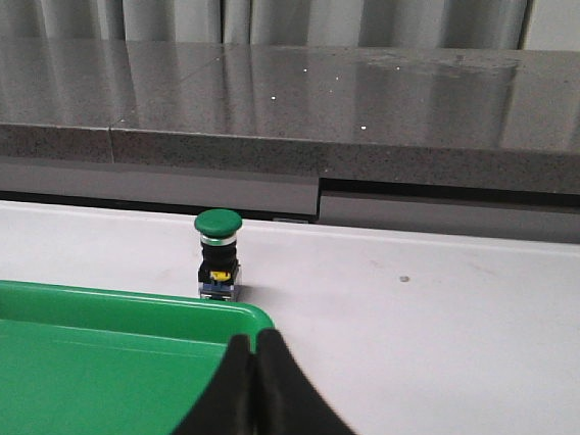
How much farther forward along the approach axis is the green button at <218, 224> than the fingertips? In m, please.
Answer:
0.271 metres.
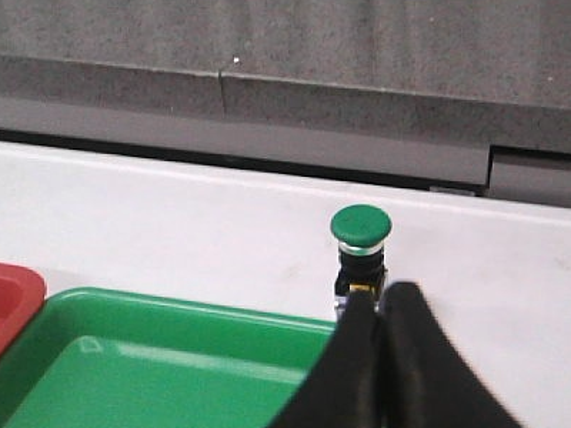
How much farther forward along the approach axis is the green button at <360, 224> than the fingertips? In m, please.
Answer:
0.294 metres.
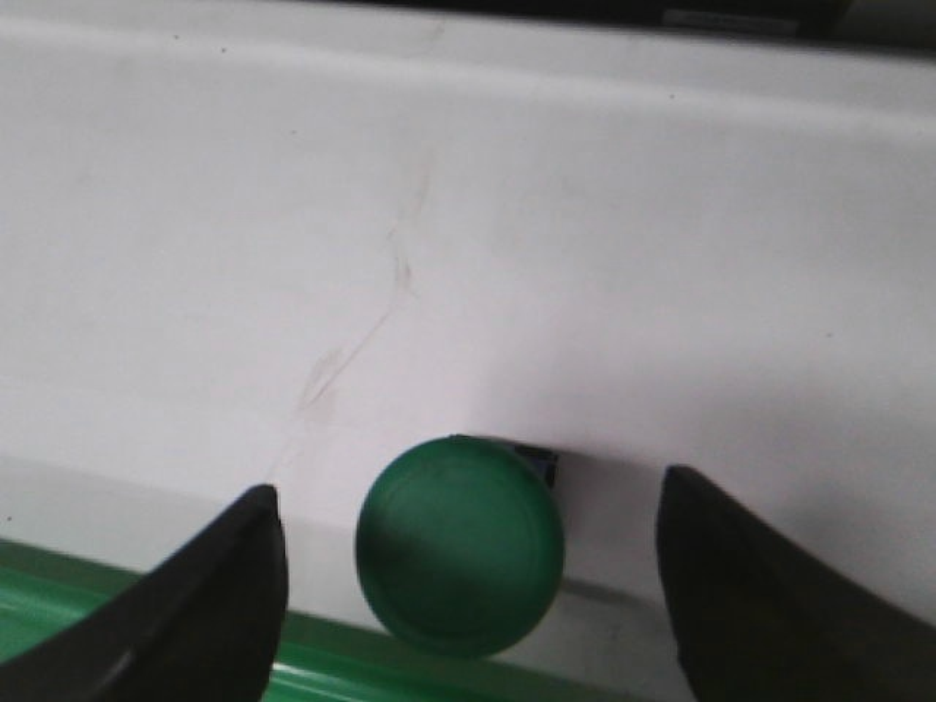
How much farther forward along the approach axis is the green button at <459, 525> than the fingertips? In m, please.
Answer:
0.013 metres.
